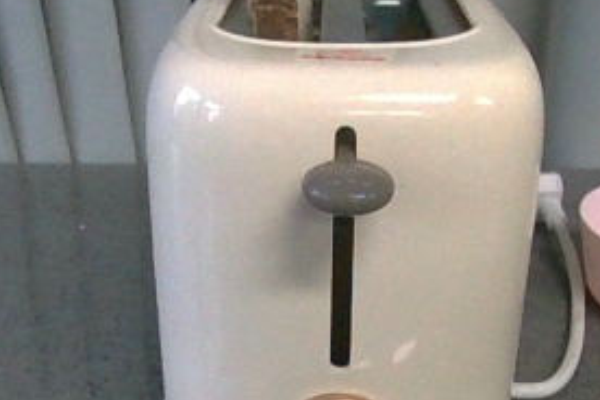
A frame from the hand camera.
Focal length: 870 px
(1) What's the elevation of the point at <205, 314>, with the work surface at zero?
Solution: about 9 centimetres
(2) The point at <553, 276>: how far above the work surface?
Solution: about 0 centimetres
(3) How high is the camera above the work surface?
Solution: about 22 centimetres
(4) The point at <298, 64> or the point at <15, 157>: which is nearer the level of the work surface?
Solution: the point at <15, 157>
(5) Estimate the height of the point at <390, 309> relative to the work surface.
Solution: about 9 centimetres
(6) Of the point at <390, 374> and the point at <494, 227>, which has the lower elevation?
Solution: the point at <390, 374>
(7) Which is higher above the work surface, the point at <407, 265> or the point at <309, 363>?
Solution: the point at <407, 265>
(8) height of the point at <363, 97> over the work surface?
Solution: about 15 centimetres
